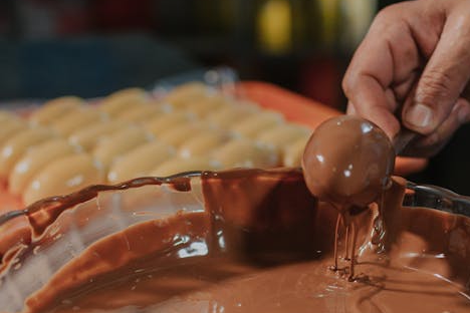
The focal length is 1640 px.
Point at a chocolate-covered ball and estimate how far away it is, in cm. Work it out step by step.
Pixel: (347, 162)
Opposite edges: (327, 203), (369, 121)
Span in pixels = √((369 - 327)² + (203 - 121)²) = 92 px
Actual span ≈ 5.4 cm
Depth = focal length × actual span / span in pixels = 1640 × 5.4 / 92 = 96.3 cm
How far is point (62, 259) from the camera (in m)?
0.946
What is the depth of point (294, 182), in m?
1.010
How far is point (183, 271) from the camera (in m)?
0.964
